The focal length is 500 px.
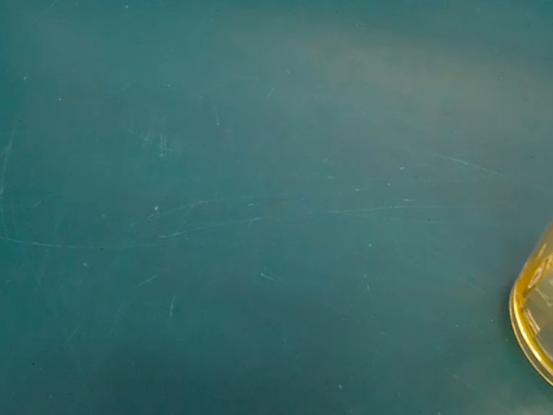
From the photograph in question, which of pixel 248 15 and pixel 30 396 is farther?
pixel 248 15

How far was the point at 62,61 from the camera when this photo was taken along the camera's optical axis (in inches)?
9.87

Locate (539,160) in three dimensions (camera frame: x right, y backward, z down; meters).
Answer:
(0.131, -0.242, -0.021)

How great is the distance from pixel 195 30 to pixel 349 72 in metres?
0.087

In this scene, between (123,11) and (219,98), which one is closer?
(219,98)

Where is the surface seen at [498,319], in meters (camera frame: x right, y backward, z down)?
(0.086, -0.192, 0.040)

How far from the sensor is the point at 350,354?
0.592ft

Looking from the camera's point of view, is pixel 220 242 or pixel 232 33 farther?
pixel 232 33

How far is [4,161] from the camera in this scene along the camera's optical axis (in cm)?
21.5

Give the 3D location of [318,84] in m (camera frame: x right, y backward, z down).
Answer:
(0.022, -0.257, -0.059)

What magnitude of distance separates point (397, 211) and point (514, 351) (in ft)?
0.223

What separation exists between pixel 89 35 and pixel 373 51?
15.3 centimetres

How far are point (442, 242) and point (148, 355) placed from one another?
0.124 metres

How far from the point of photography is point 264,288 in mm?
193

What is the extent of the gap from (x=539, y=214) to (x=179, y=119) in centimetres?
17.1

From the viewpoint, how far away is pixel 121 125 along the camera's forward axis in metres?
0.231

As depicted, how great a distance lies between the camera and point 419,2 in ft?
1.014

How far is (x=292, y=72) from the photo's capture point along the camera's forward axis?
26.2cm

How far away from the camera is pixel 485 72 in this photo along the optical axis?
27.7 cm

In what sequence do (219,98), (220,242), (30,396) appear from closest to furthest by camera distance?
(30,396) < (220,242) < (219,98)

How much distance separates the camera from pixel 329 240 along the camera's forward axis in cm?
20.6

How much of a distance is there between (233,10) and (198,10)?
0.020 m

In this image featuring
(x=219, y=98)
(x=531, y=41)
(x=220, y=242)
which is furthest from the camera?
(x=531, y=41)
